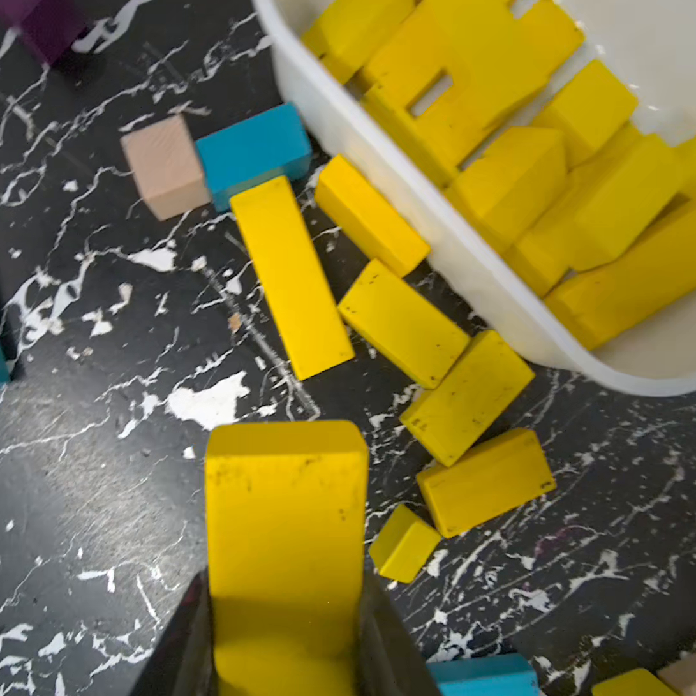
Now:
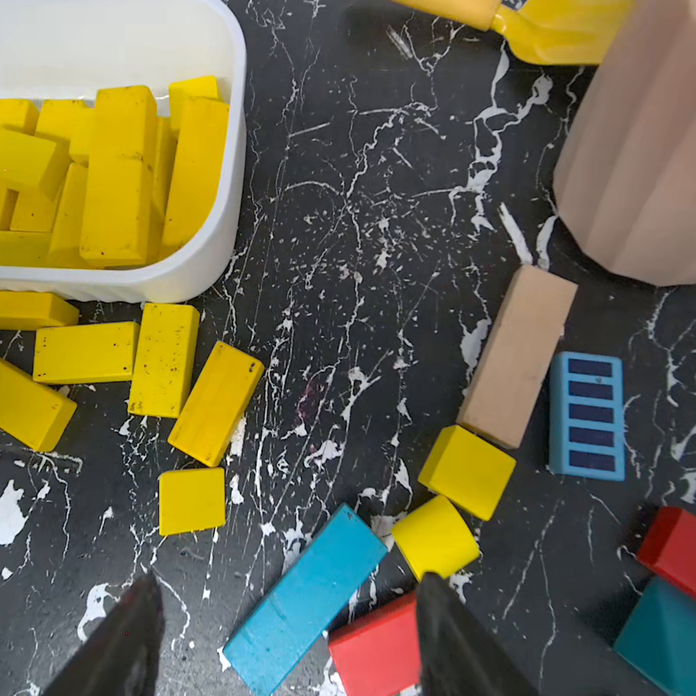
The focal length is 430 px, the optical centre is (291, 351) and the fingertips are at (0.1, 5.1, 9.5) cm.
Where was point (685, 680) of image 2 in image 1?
out of view
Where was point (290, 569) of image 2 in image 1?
[446, 672]
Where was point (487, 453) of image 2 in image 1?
out of view
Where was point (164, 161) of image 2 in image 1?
[655, 216]
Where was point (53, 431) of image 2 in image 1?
[322, 371]
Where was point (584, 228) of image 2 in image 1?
out of view
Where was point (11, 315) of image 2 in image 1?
[376, 233]
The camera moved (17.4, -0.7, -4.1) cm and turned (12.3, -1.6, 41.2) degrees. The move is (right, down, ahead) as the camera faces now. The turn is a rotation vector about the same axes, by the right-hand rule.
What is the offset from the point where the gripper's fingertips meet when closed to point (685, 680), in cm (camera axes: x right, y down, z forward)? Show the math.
In image 1: out of view, so can't triangulate
Depth by eye ≈ 17.2 cm
Right of the camera ≈ 15.9 cm
Down from the camera ≈ 12.3 cm
Offset = (right, down, depth) - fingertips = (15.9, 12.3, 17.2) - (0.1, 5.1, 9.5) = (15.8, 7.2, 7.7) cm
Would the fingertips close on that exact spot? no
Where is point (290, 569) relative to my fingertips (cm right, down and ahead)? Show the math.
In image 1: (446, 672)
Lens distortion: small
With the camera's turn undone = (446, 672) rotated by (-12.3, 1.6, -41.2) degrees = (728, 604)
Parallax in x = 728 - 290 = 438 px
Pixels from centre = 728 - 291 = 437 px
Depth = (focal length * move right - pixels from centre * move ahead) / parallax = (430 * 17.4 - 437 * (-4.1)) / 438 = (7482 - (-1791.7)) / 438 = 9273.7 / 438 = 21.2 cm
Right of the camera ≈ 0.0 cm
Down from the camera ≈ 10.0 cm
Offset = (right, down, depth) - fingertips = (0.0, 10.0, 21.2) - (0.1, 5.1, 9.5) = (-0.1, 4.9, 11.7) cm
Would the fingertips close on that exact spot? no
